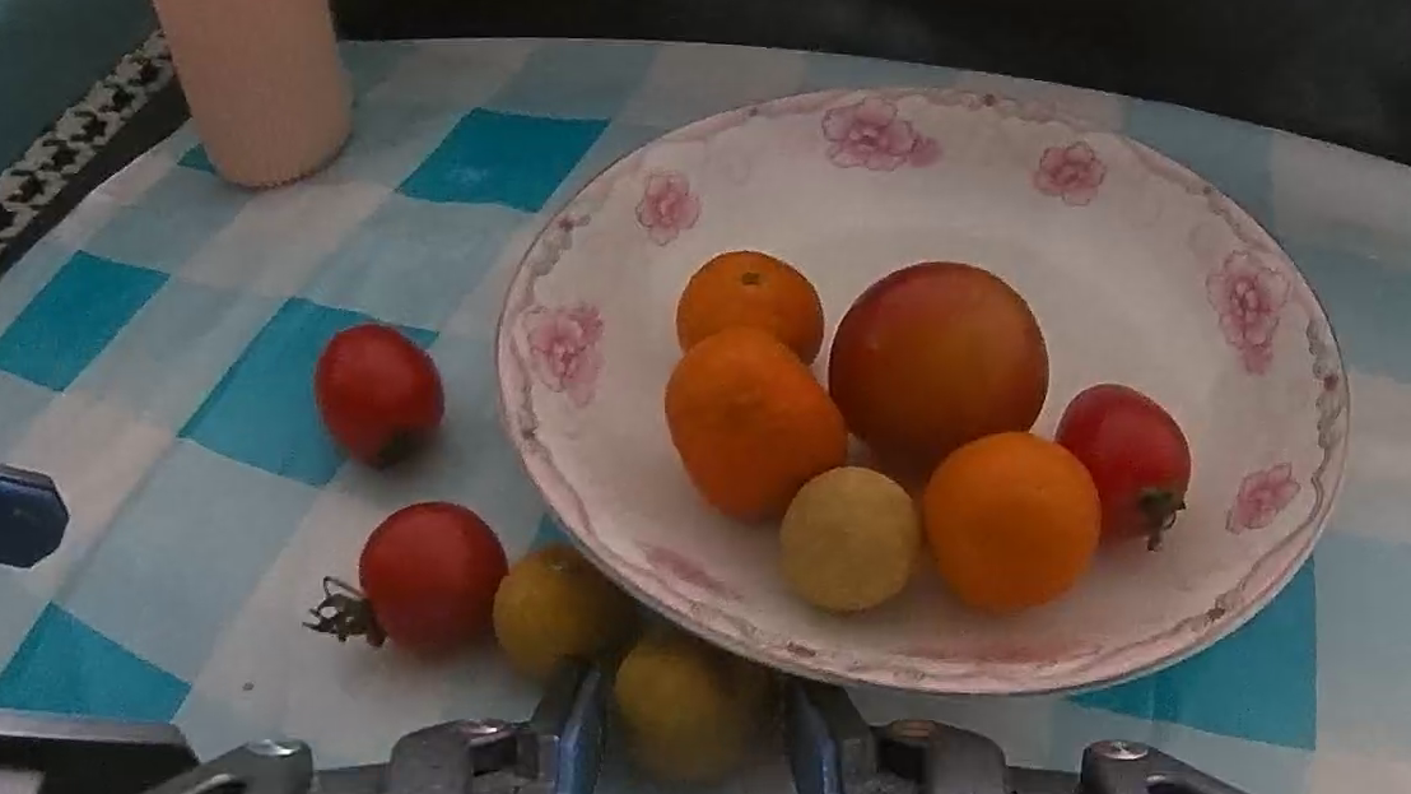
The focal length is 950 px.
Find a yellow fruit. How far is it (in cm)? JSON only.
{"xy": [851, 523], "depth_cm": 16.0}
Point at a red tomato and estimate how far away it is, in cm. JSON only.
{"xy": [1127, 442], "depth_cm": 16.4}
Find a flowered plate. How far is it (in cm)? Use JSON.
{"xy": [1155, 287], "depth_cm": 21.7}
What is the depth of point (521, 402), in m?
0.183
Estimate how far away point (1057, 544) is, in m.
0.150
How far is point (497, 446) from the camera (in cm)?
22.0
